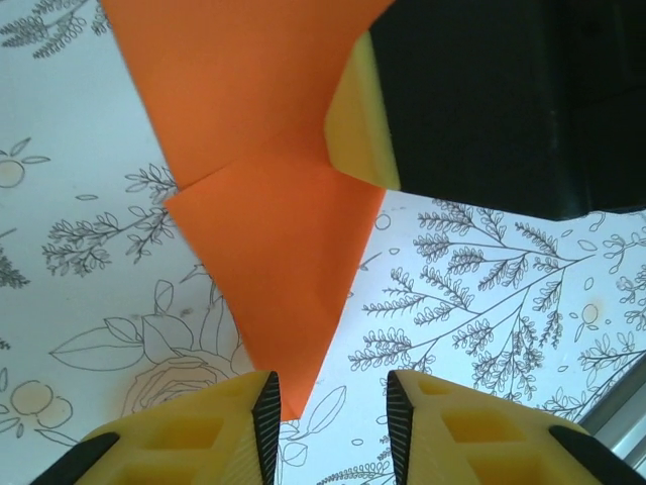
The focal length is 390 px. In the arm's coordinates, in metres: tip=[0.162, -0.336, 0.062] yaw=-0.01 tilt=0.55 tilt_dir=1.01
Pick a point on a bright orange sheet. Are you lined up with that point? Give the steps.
Bright orange sheet: at (236, 76)
Going straight down, the gripper lands at: (292, 342)
Offset right in the image ≈ -0.019 m
Offset up in the image ≈ 0.091 m
Image right, in the arm's axes = (cos(yaw), sin(yaw)) = (cos(-0.01), sin(-0.01)) = (1.000, -0.010)
Image up, in the arm's axes = (-sin(yaw), cos(yaw)) = (0.010, 1.000)
Move = offset right · image right + offset up · image up = -0.019 · (1.000, -0.010) + 0.091 · (0.010, 1.000) = (-0.018, 0.091) m
New position = tip + move = (0.162, -0.336) + (-0.018, 0.091) = (0.144, -0.245) m
Distance to move = √((-0.018)² + 0.091²) = 0.093 m
Lined up (within 0.02 m)? 0.093 ≥ 0.02, so no
